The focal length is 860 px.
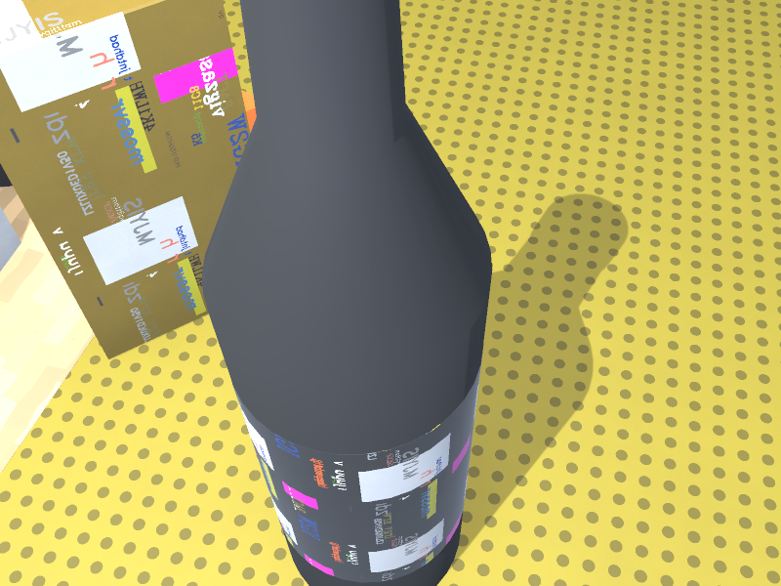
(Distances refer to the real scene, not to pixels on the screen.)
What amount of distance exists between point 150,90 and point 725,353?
29.4cm

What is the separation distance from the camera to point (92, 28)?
0.296 m

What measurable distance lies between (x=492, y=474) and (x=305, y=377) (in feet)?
0.678

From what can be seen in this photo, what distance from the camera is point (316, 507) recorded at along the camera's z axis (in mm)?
268

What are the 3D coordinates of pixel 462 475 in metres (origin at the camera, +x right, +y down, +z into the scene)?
(0.024, 0.062, 0.292)

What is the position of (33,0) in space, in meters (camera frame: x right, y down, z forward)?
(-0.126, -0.104, 0.303)

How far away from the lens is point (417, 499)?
26.8cm

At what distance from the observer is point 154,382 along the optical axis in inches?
16.53

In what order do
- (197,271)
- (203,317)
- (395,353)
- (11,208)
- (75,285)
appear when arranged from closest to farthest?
(395,353)
(75,285)
(197,271)
(203,317)
(11,208)

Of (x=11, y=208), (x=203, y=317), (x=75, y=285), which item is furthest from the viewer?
(x=11, y=208)

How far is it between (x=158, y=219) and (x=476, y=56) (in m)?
0.271

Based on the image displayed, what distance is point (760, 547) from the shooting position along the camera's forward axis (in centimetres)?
36.5

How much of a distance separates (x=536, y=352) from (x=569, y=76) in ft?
0.689

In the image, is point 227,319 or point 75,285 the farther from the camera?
point 75,285

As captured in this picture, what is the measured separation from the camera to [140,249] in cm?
38.4

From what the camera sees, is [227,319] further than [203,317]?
No

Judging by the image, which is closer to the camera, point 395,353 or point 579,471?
point 395,353

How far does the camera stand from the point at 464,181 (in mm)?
494

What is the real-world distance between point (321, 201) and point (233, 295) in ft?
0.129

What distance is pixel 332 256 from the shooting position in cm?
18.4

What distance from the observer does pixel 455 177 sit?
0.496 metres

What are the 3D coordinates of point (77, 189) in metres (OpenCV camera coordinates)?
(-0.125, -0.041, 0.342)

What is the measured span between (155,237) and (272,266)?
8.26 inches
